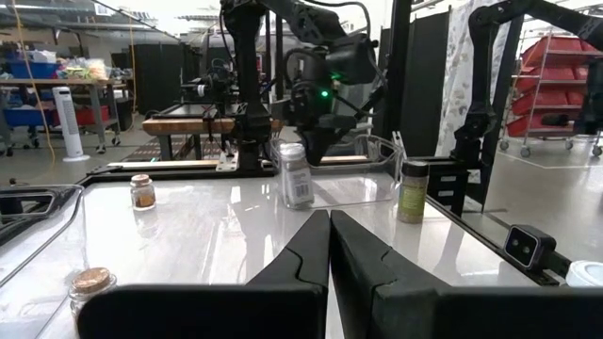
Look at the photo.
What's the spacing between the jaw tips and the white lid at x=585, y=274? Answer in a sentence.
The white lid at x=585, y=274 sits 14.7 inches from the gripper's fingertips.
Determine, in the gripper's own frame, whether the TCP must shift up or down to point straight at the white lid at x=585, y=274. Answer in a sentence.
In gripper coordinates, pointing straight at the white lid at x=585, y=274 requires the gripper to move down.
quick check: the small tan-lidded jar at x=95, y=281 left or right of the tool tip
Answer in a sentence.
Compared with the jaws, the small tan-lidded jar at x=95, y=281 is off to the left.
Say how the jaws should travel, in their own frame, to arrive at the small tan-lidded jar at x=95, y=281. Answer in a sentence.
The TCP reaches the small tan-lidded jar at x=95, y=281 after a tool-frame translation of 8.3 inches to the left, 5.6 inches down and 5.5 inches forward.
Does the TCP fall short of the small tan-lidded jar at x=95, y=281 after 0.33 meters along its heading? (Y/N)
N
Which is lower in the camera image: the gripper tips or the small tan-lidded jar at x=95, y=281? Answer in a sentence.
The small tan-lidded jar at x=95, y=281 is lower in the camera image.
